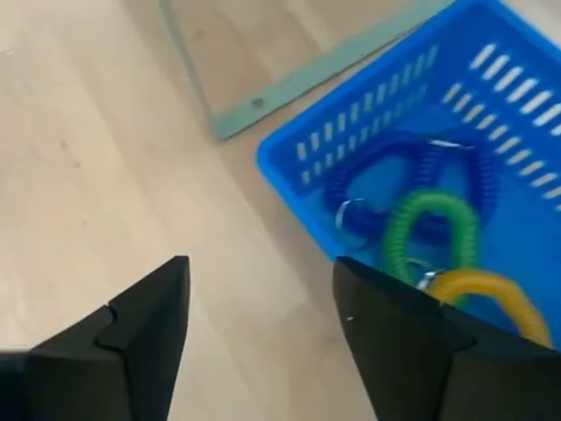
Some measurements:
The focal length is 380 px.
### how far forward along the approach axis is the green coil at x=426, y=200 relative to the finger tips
It's 5 cm.

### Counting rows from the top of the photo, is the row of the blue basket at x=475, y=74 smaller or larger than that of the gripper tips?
The row number is smaller for the blue basket at x=475, y=74.

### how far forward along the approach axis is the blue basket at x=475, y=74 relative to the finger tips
It's 8 cm.

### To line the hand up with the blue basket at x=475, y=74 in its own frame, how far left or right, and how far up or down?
Move 10 cm to the right and 5 cm up.

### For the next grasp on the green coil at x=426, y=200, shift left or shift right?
From what I can see, right.

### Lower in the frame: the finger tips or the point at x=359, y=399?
The point at x=359, y=399 is lower in the frame.

